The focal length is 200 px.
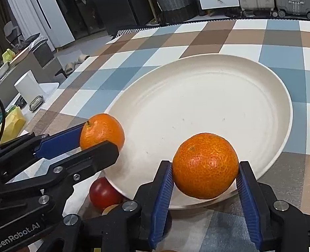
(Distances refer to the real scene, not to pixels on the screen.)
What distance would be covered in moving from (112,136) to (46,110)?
1.163 ft

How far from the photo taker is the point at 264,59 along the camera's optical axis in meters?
0.26

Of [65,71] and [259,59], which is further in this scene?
[65,71]

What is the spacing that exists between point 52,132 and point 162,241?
29.6 cm

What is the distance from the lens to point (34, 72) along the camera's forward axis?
132.4 cm

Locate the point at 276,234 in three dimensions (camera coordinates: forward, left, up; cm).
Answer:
(5.9, -4.3, -4.3)

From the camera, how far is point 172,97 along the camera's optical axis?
27.4cm

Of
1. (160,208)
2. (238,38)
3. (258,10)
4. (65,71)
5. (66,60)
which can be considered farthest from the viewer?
(66,60)

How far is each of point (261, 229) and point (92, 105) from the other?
34.2 centimetres

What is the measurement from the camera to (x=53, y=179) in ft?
0.36

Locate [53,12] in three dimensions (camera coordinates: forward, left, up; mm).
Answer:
(2753, 1861, 1815)

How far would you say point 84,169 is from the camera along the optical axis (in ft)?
0.42

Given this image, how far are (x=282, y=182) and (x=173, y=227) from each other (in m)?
0.10

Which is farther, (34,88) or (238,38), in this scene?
(34,88)

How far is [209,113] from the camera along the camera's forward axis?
0.23m

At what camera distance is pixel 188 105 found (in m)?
0.26

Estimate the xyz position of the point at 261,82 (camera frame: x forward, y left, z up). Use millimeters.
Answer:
(213, -125, 52)

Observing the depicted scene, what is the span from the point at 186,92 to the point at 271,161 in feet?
0.53

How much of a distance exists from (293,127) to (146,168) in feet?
0.53

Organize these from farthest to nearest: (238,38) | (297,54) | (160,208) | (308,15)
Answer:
(308,15) > (238,38) > (297,54) > (160,208)

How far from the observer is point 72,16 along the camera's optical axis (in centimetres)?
265.6

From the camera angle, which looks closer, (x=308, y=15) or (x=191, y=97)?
(x=191, y=97)

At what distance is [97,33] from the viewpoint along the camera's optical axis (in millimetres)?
2690
